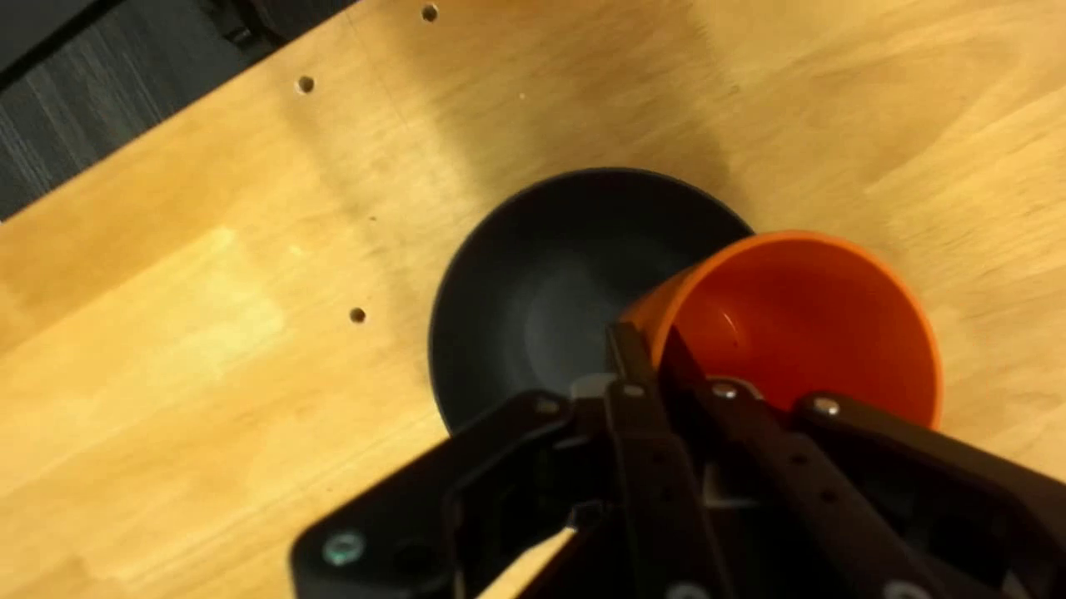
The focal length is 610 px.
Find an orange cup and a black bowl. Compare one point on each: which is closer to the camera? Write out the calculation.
Orange cup: at (794, 313), depth ≈ 22.0 cm
Black bowl: at (590, 238), depth ≈ 33.5 cm
Depths: 22.0 < 33.5
Closer: orange cup
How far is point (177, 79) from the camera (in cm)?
119.9
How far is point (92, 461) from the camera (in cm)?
39.2
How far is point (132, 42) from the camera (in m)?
1.195
